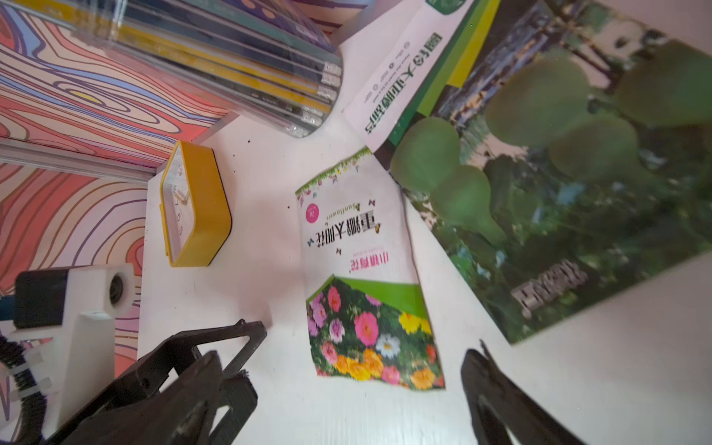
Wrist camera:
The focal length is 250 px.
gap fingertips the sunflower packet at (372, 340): 8.4 centimetres
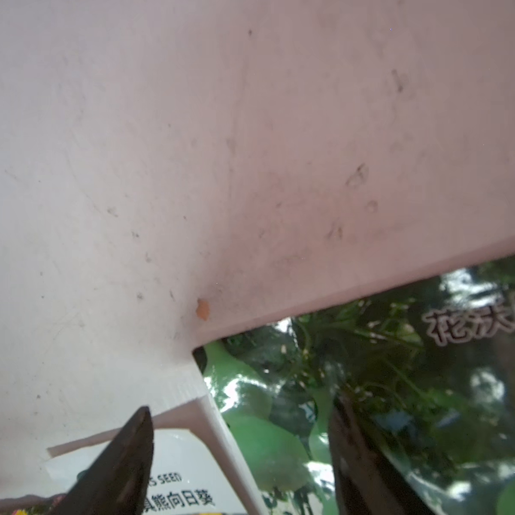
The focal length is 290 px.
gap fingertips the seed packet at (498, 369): 7.5 centimetres
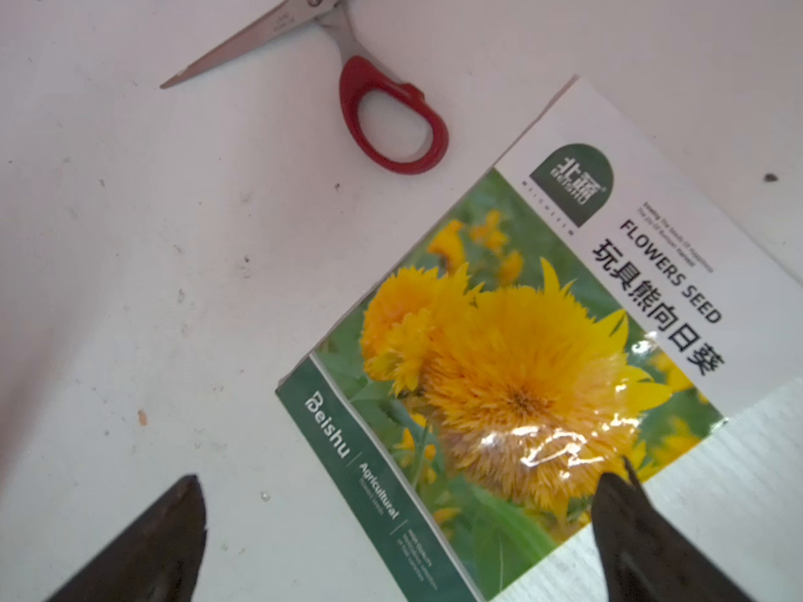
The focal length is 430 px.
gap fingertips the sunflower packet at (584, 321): 9.5 centimetres
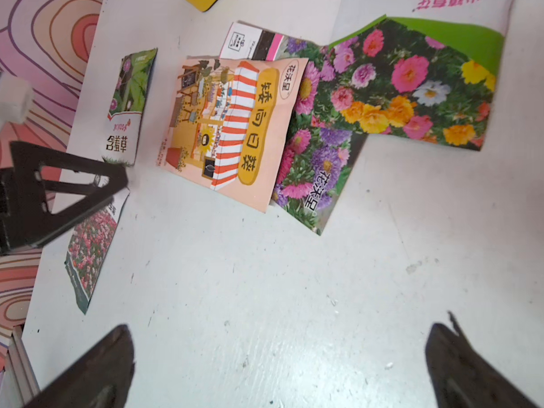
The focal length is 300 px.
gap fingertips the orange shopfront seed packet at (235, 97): 21.8 centimetres
